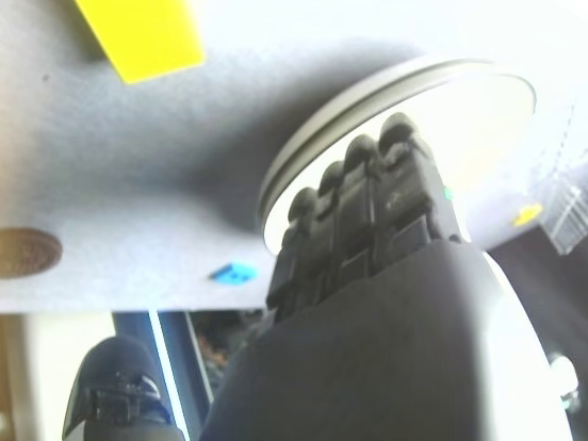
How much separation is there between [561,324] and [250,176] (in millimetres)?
941

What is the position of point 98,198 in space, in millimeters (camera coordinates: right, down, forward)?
(-103, -11, 188)

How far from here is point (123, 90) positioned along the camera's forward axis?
14.3cm

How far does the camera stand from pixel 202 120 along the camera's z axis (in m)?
0.173

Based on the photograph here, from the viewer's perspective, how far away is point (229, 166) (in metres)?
0.210

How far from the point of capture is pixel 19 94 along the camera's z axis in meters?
0.127

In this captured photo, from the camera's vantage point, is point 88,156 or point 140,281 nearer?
point 88,156

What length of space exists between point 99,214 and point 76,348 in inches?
17.82

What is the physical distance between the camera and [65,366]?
516 millimetres

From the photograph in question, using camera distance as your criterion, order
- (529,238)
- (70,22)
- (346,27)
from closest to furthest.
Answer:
(70,22), (346,27), (529,238)

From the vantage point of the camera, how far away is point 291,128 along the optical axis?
7.99 inches

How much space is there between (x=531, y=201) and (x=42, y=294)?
67.2 cm

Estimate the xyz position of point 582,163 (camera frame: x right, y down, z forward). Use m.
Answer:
(0.408, -0.081, 0.491)

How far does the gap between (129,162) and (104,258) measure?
9.5cm

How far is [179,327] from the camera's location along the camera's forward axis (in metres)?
0.637

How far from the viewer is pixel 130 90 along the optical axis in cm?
14.5

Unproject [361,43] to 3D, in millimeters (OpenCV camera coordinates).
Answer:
(32, -84, 173)

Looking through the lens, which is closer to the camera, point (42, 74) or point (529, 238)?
point (42, 74)

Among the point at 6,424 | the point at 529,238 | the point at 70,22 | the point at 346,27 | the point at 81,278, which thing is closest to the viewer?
the point at 70,22

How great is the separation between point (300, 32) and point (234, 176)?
0.091 meters

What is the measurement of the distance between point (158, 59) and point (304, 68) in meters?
0.072

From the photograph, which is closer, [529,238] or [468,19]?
[468,19]

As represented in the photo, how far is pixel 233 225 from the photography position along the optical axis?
0.269m
